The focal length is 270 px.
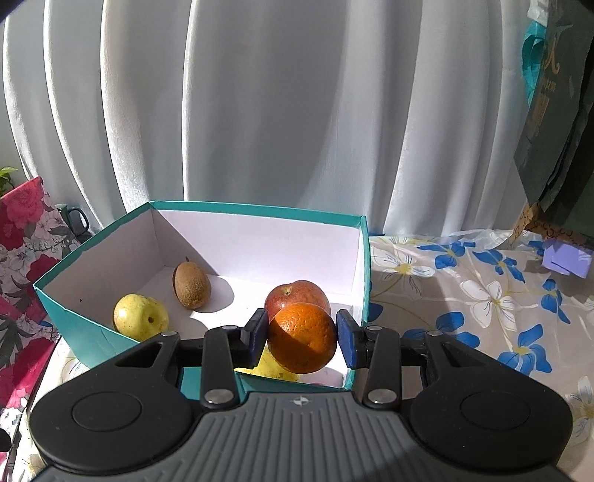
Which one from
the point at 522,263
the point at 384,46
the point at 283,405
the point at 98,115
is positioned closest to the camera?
the point at 283,405

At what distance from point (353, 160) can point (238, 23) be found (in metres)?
0.278

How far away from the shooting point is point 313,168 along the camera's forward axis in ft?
1.411

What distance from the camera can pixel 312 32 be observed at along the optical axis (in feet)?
1.011

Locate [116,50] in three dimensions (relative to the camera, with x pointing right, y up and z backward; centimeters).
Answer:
(-27.7, 30.0, -26.4)

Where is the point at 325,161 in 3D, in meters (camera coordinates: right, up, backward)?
(0.039, 0.140, -0.424)

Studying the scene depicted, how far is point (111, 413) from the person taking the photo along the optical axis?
4.2 centimetres

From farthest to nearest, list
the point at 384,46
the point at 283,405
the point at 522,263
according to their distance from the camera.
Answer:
1. the point at 522,263
2. the point at 384,46
3. the point at 283,405

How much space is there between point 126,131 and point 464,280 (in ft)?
1.866

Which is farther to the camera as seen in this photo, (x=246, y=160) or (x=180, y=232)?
(x=246, y=160)

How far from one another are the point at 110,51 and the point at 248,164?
306 mm

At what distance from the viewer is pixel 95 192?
414 millimetres

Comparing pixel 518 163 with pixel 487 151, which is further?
pixel 487 151

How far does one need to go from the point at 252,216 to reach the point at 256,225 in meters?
0.012

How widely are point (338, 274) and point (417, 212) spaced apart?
22.5cm

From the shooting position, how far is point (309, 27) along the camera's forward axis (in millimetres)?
303

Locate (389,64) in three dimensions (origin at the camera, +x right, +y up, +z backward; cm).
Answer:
(13.3, 27.5, -32.9)

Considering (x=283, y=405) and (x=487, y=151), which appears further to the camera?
(x=487, y=151)

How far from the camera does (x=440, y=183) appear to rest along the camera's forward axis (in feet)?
1.384

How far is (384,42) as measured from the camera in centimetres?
30.7

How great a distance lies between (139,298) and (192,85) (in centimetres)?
28.7

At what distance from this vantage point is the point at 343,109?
37.8 cm

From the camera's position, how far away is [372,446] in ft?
0.135
